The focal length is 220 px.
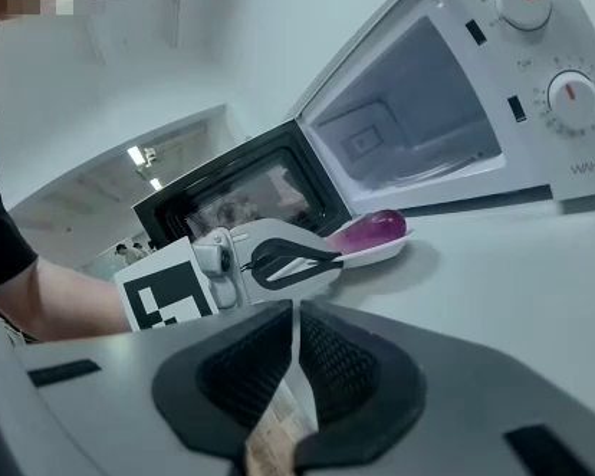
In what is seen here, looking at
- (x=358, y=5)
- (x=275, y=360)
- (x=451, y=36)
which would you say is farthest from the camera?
(x=358, y=5)

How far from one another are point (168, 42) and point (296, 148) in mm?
3078

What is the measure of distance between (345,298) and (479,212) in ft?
0.64

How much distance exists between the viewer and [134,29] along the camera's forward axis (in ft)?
4.52

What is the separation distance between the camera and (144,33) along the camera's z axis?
59.68 inches

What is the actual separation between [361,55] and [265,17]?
1904 millimetres

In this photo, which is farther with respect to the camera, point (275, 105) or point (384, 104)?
point (275, 105)

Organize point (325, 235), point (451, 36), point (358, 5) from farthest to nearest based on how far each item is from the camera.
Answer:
point (358, 5) → point (325, 235) → point (451, 36)

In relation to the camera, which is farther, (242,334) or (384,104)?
(384,104)

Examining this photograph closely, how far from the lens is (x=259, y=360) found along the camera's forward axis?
0.09 metres

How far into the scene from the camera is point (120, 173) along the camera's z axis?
3482mm

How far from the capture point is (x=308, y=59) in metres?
1.26

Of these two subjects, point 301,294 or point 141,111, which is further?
point 141,111

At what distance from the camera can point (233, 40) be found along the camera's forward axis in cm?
167.3

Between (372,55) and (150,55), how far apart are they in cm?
307.3

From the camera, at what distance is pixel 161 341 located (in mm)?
63

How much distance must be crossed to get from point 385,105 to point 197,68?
272.0cm

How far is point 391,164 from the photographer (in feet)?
1.49

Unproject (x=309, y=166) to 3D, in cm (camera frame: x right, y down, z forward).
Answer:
(2.4, -14.0, 40.6)

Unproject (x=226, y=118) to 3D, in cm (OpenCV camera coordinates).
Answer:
(-92.2, -149.5, 241.5)

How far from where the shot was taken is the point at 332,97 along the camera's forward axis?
294 millimetres

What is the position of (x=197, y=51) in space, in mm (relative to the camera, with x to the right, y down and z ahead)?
(-1300, -2312, 1978)

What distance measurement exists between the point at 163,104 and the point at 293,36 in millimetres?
1624
